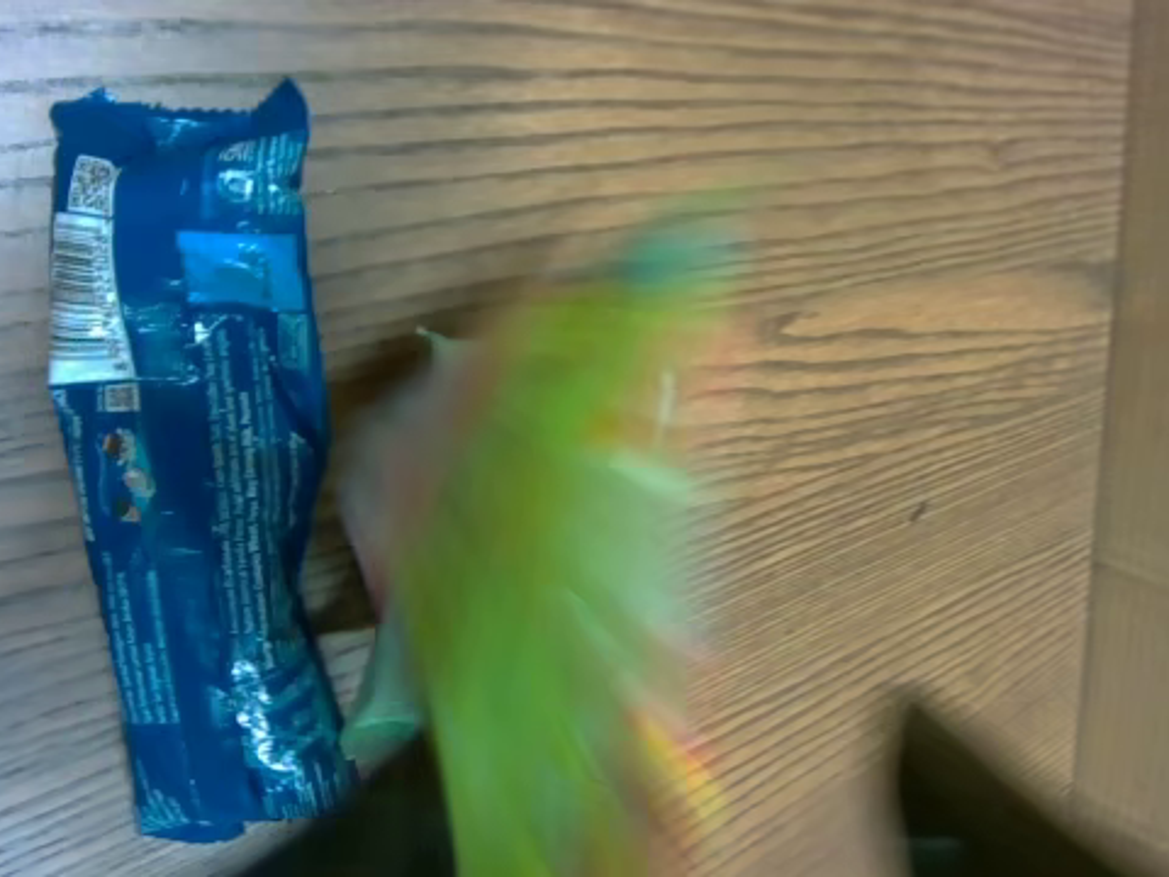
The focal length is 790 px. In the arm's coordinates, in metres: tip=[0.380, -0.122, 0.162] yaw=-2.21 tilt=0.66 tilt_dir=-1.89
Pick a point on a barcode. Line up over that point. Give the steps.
Barcode: at (88, 356)
Spot straight below the gripper: (337, 448)
Error right in the image ≈ -0.054 m
Error up in the image ≈ 0.032 m
Image right, in the arm's axes = (cos(yaw), sin(yaw)) = (cos(-2.21), sin(-2.21)) = (-0.597, -0.803)
Image up, in the arm's axes = (-sin(yaw), cos(yaw)) = (0.803, -0.597)
Move = error right * image right + error up * image up = -0.054 * (-0.597, -0.803) + 0.032 * (0.803, -0.597) = (0.058, 0.024) m
Goal = tip + move = (0.380, -0.122) + (0.058, 0.024) = (0.438, -0.098) m
Length of the move = sqrt(0.058^2 + 0.024^2) = 0.063 m
Lined up to begin with (within 0.02 m)? 0.063 >= 0.02, so no
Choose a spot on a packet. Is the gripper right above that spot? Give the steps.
Packet: at (186, 373)
Spot straight below the gripper: (337, 448)
Error right in the image ≈ -0.037 m
Error up in the image ≈ 0.028 m
Image right, in the arm's axes = (cos(yaw), sin(yaw)) = (cos(-2.21), sin(-2.21)) = (-0.597, -0.803)
Image up, in the arm's axes = (-sin(yaw), cos(yaw)) = (0.803, -0.597)
Move = error right * image right + error up * image up = -0.037 * (-0.597, -0.803) + 0.028 * (0.803, -0.597) = (0.045, 0.013) m
Goal = tip + move = (0.380, -0.122) + (0.045, 0.013) = (0.425, -0.109) m
Length of the move = sqrt(0.045^2 + 0.013^2) = 0.047 m
Lined up (within 0.02 m)? 0.047 >= 0.02, so no
